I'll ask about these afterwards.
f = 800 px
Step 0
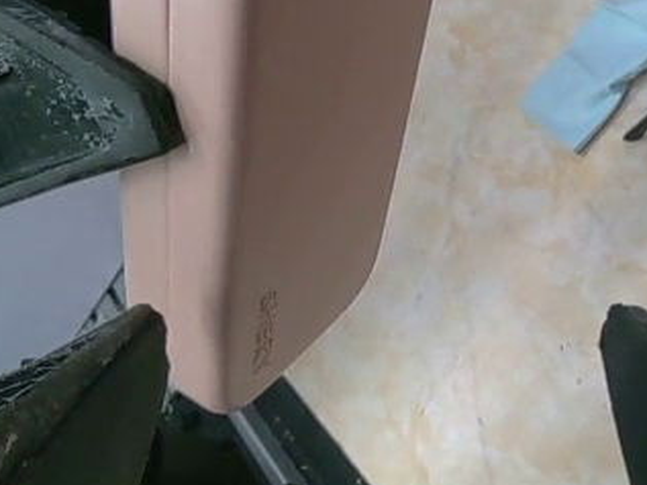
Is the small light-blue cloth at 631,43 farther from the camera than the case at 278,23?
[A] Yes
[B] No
A
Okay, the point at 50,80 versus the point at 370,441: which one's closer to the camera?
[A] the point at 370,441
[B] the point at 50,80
B
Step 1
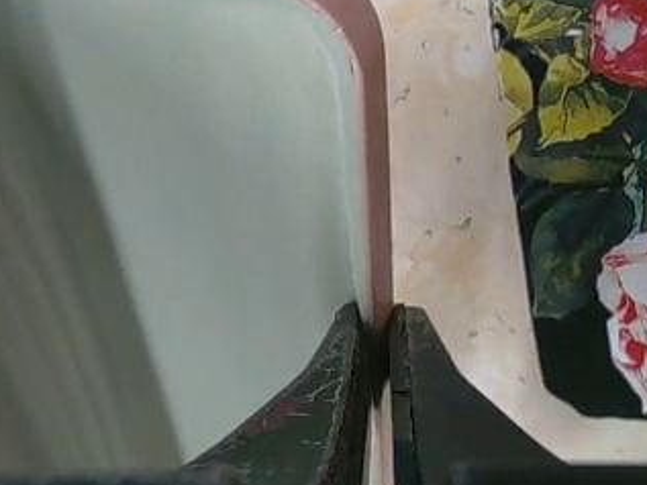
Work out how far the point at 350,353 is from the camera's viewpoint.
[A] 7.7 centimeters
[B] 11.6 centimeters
B
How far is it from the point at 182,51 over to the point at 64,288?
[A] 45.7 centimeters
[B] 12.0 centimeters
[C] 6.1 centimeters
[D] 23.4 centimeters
C
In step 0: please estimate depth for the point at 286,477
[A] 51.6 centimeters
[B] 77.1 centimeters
A
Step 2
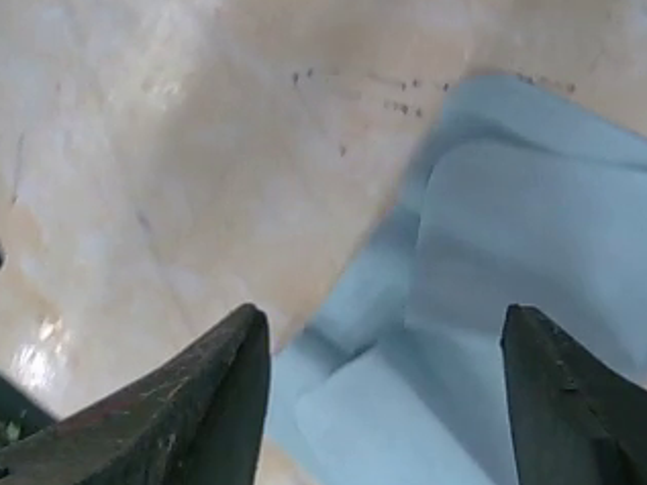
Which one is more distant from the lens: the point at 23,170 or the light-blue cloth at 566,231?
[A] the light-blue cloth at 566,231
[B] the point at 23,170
B
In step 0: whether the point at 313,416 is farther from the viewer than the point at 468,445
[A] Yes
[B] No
A
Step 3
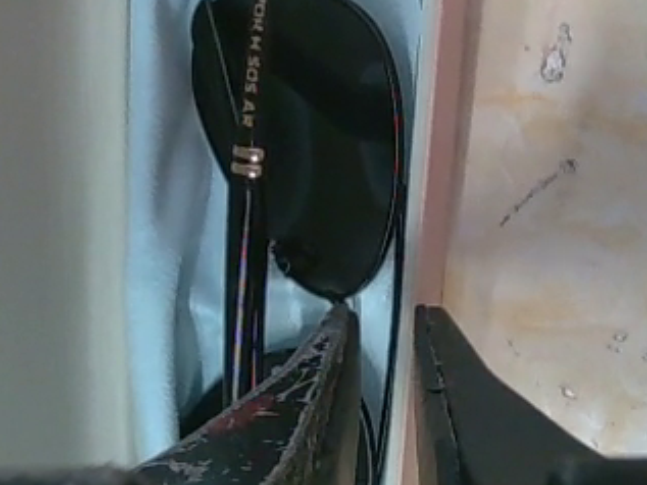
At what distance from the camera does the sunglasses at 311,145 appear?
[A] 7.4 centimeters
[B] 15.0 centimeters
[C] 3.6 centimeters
B
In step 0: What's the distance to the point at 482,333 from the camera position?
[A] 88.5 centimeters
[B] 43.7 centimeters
B
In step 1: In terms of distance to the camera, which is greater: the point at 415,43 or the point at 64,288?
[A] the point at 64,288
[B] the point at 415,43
B
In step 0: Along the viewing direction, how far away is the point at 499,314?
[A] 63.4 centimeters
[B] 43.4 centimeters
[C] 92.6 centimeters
B
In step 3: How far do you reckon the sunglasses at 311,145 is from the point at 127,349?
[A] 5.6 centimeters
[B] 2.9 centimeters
A
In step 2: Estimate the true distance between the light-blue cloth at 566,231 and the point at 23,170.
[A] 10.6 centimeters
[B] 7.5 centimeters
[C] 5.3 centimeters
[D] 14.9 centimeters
D
